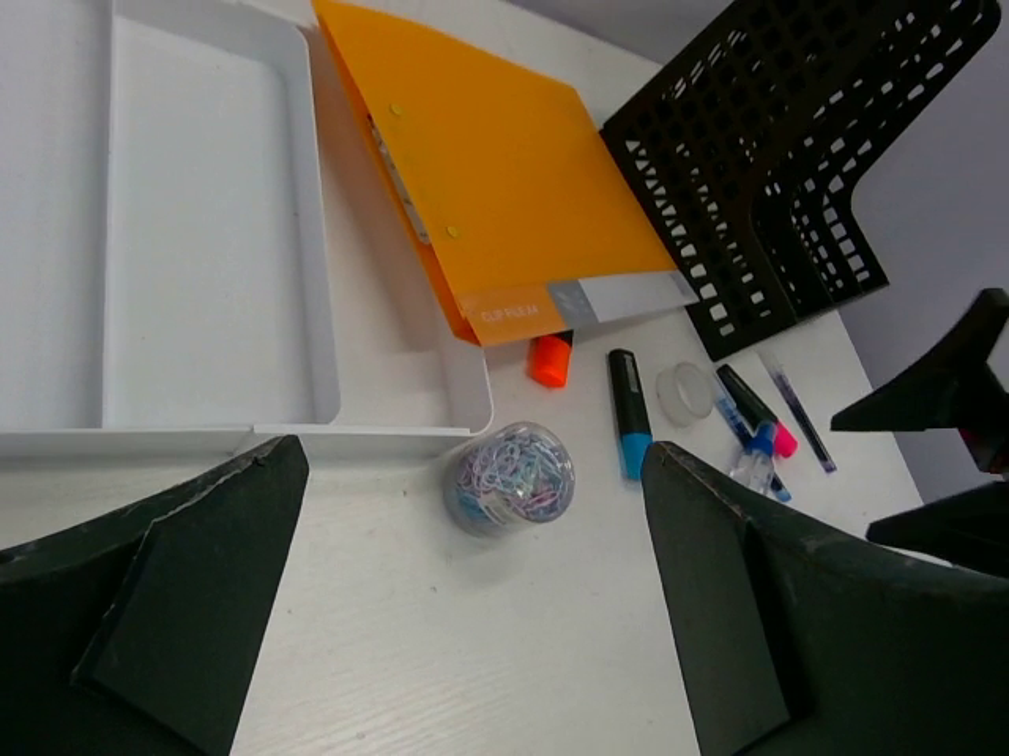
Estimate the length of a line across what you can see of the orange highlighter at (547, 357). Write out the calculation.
Physical span ≈ 2.8 cm
Edge pixels: (530, 355), (569, 360)
Apparent span = √((569 - 530)² + (360 - 355)²) = 39 px
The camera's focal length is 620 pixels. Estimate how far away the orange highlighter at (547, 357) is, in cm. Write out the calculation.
Depth = focal length · physical span / apparent span = 620 · 2.8 / 39 = 44.5 cm
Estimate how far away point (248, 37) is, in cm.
37.8
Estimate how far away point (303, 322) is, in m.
0.351
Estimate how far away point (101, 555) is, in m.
0.079
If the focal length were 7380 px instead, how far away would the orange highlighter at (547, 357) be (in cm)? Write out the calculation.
Depth = focal length · physical span / apparent span = 7380 · 2.8 / 39 = 529.8 cm
